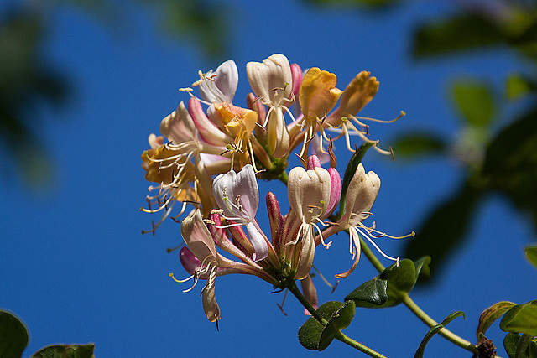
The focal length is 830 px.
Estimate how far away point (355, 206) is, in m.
0.227
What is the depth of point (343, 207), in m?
0.232
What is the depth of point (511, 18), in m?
0.313
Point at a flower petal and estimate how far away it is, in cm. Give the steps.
Location: (362, 192)
Endpoints: (352, 220), (370, 171)
Apparent size = √((370 − 352)² + (220 − 171)²) = 52 px
Real size ≈ 1.4 cm
Depth = focal length × real size ÷ apparent size = 830 × 1.4 ÷ 52 = 22.3 cm
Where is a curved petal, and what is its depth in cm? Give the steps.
Location: (237, 194)
Endpoints: (232, 170), (244, 224)
Apparent size = √((244 − 232)² + (224 − 170)²) = 55 px
Real size ≈ 1.5 cm
Depth = focal length × real size ÷ apparent size = 830 × 1.5 ÷ 55 = 22.6 cm
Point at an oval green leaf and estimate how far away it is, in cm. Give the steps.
Location: (315, 326)
Endpoints: (303, 346), (334, 301)
Apparent size = √((334 − 303)² + (346 − 301)²) = 55 px
Real size ≈ 1.5 cm
Depth = focal length × real size ÷ apparent size = 830 × 1.5 ÷ 55 = 22.6 cm
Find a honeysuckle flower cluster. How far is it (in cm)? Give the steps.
Location: (252, 154)
Endpoints: (187, 290), (325, 71)
Apparent size = √((325 − 187)² + (290 − 71)²) = 259 px
Real size ≈ 7.5 cm
Depth = focal length × real size ÷ apparent size = 830 × 7.5 ÷ 259 = 24.0 cm
